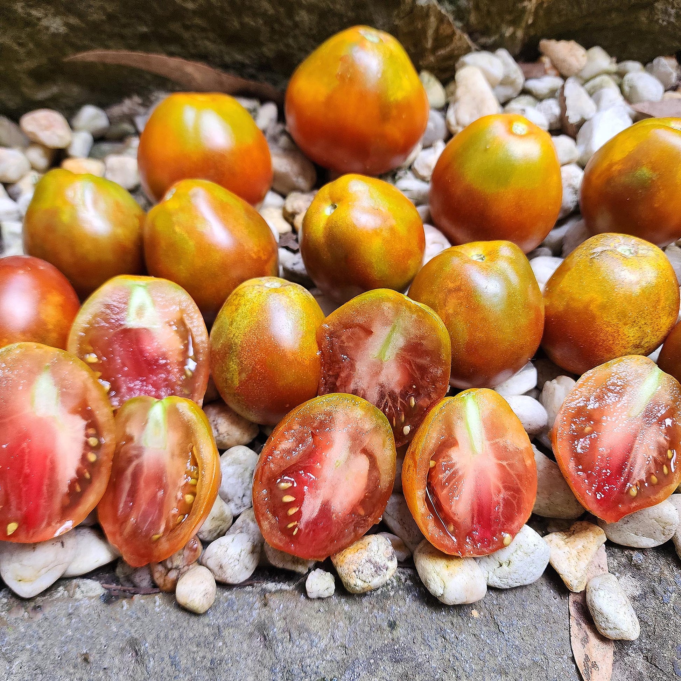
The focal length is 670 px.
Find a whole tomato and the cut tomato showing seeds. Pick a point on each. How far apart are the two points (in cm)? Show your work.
Whole tomato: at (357, 103), depth: about 29.3 cm
Cut tomato showing seeds: at (470, 474), depth: about 22.4 cm
Offset in the image plane: about 15.3 cm
Depth offset = 29.3 - 22.4 = 6.9 cm
Straight-line distance = sqrt(offset in the image plane^2 + depth offset^2) = sqrt(15.3^2 + 6.9^2) = 16.8 cm
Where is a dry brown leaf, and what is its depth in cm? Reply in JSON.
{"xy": [180, 72], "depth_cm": 33.9}
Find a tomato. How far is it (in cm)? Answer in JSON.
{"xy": [159, 479], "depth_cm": 22.3}
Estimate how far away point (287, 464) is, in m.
0.223
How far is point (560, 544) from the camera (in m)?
0.234
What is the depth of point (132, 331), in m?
0.248
